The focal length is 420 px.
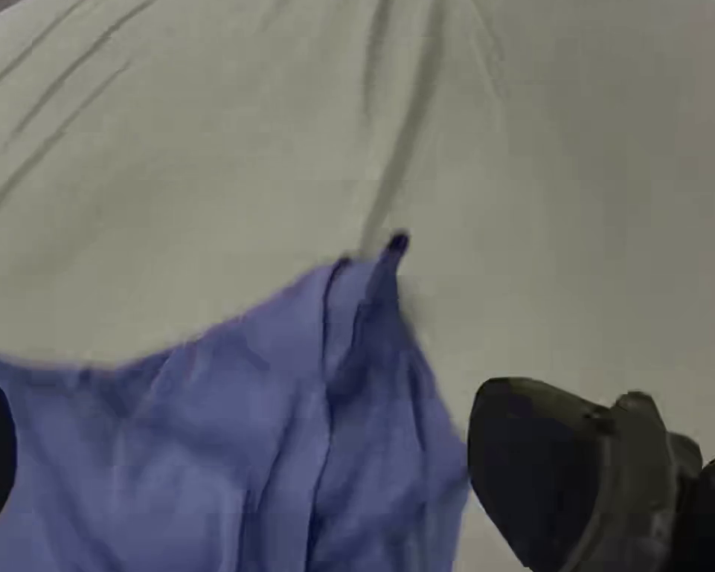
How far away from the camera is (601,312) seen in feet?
0.799

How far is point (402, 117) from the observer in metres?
0.329

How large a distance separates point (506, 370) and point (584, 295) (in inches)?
2.76

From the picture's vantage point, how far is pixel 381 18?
1.338 ft

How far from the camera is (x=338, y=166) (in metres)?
0.311

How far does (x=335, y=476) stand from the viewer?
0.676ft

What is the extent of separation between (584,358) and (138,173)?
0.371m

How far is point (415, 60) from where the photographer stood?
36.5 centimetres

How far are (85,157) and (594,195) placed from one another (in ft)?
1.500

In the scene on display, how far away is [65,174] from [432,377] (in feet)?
1.236

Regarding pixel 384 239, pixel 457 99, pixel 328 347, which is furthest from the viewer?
pixel 457 99

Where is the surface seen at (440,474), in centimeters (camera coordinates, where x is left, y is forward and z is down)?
(-4.7, 21.3, 10.0)

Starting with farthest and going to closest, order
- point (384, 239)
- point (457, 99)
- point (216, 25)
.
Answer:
point (216, 25) > point (457, 99) > point (384, 239)

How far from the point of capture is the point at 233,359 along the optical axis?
0.790 ft

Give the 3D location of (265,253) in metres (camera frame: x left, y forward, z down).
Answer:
(0.062, 0.282, -0.022)

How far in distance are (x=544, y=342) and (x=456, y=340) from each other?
5.3cm

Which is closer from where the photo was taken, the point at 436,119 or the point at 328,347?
the point at 328,347

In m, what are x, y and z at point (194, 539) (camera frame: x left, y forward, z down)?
(0.074, 0.193, 0.140)

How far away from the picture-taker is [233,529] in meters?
0.192

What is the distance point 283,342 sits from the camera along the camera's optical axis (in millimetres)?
241

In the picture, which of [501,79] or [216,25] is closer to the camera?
[501,79]

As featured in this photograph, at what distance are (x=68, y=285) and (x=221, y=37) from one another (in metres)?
0.345

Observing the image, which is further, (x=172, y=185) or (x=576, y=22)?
(x=576, y=22)
